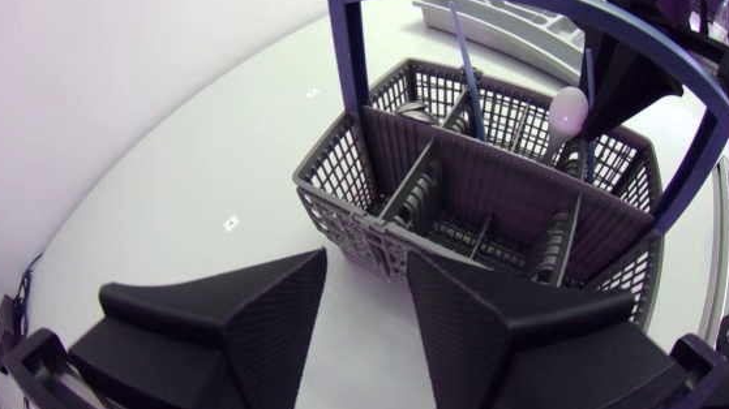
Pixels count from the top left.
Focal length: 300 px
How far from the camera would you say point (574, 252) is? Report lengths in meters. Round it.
Roughly 0.18m.
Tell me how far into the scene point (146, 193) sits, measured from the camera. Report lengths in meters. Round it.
Roughly 0.37m.
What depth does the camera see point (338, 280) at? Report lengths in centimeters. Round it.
Roughly 26cm.
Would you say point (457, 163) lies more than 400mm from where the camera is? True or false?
False.
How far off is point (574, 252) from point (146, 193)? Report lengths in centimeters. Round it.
Roughly 54cm.
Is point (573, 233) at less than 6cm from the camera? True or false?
False.
